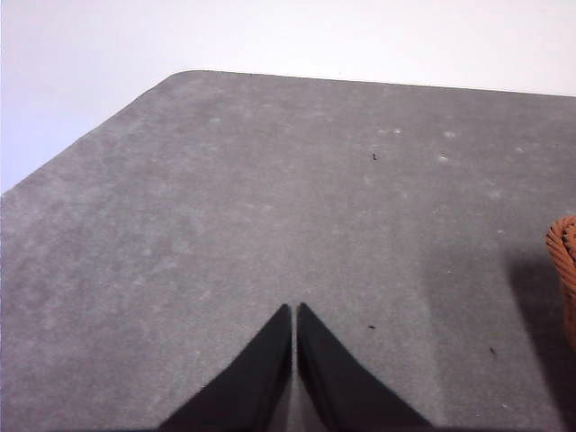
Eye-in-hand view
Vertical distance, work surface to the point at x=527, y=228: 0.0 centimeters
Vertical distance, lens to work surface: 21.3 centimeters
